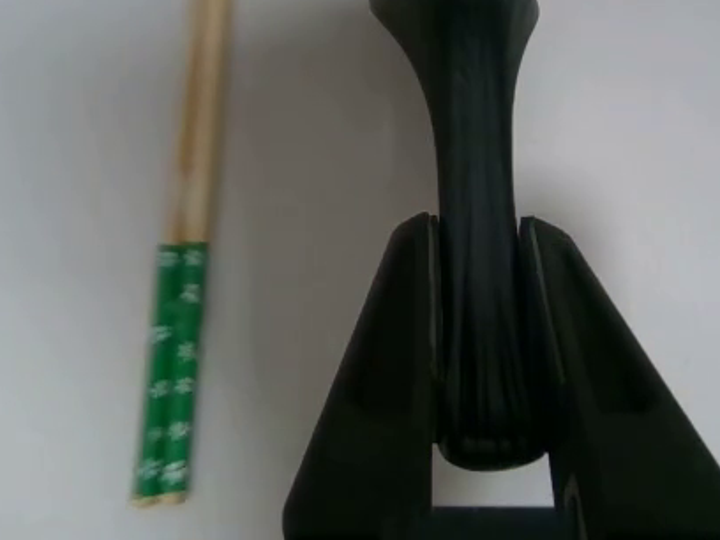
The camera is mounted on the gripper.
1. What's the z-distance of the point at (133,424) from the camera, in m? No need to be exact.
about 0.18m
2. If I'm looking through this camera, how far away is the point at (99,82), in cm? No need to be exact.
about 19cm
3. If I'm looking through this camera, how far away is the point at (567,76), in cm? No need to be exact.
about 18cm
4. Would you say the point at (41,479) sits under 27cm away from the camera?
yes
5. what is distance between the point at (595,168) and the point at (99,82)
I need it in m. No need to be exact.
about 0.16m
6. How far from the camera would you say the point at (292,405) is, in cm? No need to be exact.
about 17cm
